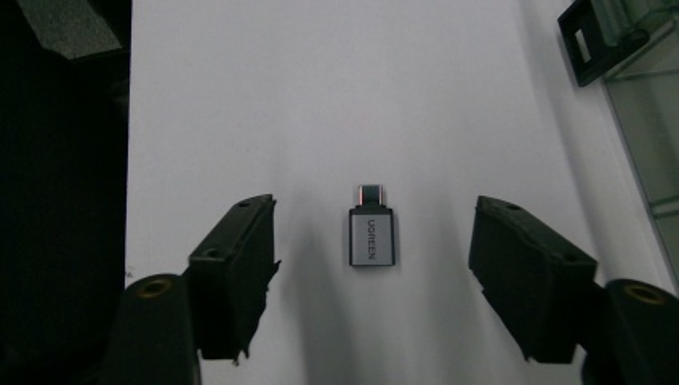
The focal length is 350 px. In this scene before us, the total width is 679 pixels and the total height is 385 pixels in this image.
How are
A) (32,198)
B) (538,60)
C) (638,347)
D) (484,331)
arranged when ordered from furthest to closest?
(32,198), (538,60), (484,331), (638,347)

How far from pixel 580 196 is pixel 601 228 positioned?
0.01 m

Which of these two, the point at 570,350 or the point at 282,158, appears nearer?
the point at 570,350

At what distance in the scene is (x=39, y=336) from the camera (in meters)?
0.14

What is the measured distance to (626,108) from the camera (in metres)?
0.12

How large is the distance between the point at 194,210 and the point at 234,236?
0.06 meters

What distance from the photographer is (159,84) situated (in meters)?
0.14

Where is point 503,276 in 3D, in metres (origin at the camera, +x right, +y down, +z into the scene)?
(0.037, 0.019, 0.078)

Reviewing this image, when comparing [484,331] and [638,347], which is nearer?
[638,347]

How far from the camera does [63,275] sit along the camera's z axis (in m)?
0.15

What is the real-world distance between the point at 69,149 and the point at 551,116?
0.702 feet

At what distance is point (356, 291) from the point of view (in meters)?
0.11

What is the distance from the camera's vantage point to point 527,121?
0.12 m

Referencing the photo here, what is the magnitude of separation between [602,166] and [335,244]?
9.5cm

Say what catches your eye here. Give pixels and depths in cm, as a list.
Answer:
- small grey USB adapter (372, 236): 11.0 cm

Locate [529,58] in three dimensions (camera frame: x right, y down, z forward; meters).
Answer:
(0.071, -0.050, 0.130)

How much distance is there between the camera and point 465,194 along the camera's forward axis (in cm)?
11.9

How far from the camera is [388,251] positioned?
4.30 inches
